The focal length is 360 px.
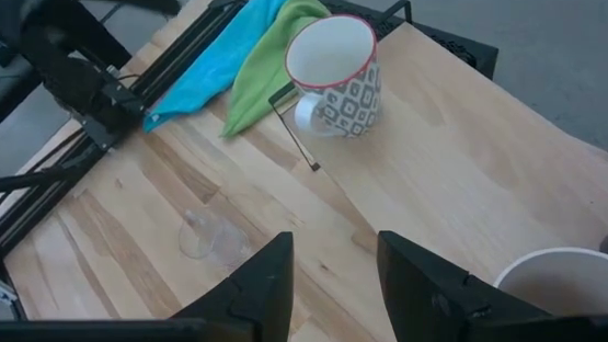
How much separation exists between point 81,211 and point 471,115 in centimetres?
71.1

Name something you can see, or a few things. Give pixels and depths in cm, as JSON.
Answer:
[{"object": "beige tumbler", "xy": [576, 288], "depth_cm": 20.0}]

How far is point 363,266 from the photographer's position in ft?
1.583

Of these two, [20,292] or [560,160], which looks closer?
[560,160]

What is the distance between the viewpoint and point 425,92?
397 mm

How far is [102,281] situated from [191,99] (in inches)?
14.73

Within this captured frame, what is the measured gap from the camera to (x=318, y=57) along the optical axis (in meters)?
0.349

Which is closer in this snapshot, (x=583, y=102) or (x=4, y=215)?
(x=4, y=215)

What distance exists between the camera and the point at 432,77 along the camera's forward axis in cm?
40.3

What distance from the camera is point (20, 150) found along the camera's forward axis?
7.877ft

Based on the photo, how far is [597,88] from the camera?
1.339 metres

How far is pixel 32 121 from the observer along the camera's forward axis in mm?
2504

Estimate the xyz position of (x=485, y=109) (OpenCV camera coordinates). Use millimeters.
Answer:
(186, -63, 367)

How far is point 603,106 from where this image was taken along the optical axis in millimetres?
1303

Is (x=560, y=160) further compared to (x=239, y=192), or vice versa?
(x=239, y=192)

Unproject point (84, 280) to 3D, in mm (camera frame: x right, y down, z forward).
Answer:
(-391, 194, 621)

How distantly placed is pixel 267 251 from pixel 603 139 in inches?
62.23

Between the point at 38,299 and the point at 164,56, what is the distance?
54.7cm
